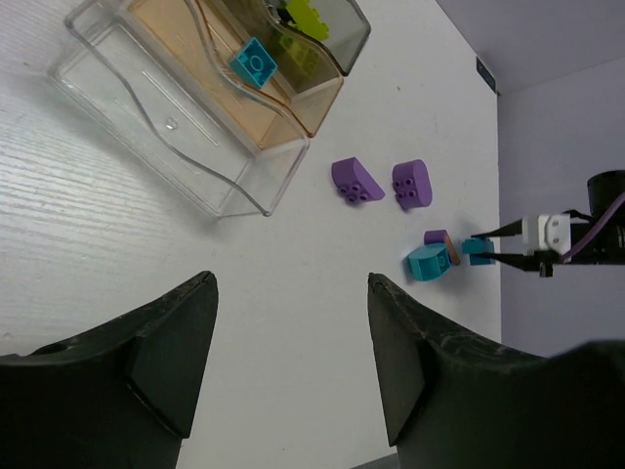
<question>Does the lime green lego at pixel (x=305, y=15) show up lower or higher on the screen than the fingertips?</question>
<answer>higher</answer>
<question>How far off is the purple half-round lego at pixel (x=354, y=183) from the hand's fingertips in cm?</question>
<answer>27.7</answer>
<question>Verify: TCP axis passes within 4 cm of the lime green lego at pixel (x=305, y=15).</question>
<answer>yes</answer>
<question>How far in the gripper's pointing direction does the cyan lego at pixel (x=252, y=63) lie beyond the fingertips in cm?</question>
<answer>24.9</answer>
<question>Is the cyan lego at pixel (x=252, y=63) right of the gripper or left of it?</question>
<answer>left</answer>
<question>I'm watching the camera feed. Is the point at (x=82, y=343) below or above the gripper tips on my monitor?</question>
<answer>below</answer>
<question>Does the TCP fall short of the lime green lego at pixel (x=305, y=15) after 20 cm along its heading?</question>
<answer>yes</answer>
